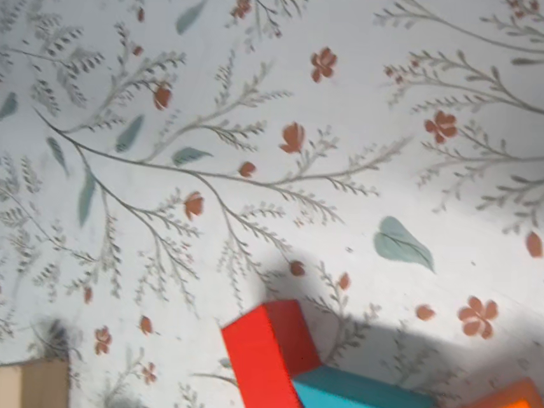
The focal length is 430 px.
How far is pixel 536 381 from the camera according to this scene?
149mm

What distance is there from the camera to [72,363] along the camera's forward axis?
0.316 metres

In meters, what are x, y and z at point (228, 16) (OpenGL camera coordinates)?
(-0.023, 0.105, -0.273)

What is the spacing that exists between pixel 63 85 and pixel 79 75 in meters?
0.019

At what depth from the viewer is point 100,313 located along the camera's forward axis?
1.006ft

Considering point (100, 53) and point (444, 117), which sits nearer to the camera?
point (444, 117)

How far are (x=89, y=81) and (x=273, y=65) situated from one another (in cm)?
16.0

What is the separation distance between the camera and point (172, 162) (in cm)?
28.6

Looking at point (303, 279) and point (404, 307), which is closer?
point (404, 307)

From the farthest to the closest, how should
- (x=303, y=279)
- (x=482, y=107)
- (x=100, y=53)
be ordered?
(x=100, y=53) > (x=303, y=279) > (x=482, y=107)

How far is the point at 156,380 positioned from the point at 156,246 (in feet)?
0.242

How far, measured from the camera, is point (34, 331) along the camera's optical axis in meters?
0.344

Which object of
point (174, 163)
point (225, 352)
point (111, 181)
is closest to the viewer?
point (225, 352)

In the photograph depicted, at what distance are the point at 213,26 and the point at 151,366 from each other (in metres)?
0.194

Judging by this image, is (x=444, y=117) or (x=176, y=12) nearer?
(x=444, y=117)

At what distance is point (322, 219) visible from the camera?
21.7 centimetres

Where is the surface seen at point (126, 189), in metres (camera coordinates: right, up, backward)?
(-0.088, 0.008, -0.306)

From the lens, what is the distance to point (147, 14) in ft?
1.039

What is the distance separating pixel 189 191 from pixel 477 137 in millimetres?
169

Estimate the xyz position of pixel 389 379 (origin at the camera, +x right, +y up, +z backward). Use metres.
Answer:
(0.053, -0.074, -0.186)

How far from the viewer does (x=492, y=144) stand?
17.0 centimetres

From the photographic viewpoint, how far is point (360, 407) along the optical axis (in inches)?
6.41

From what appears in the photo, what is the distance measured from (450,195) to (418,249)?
27mm
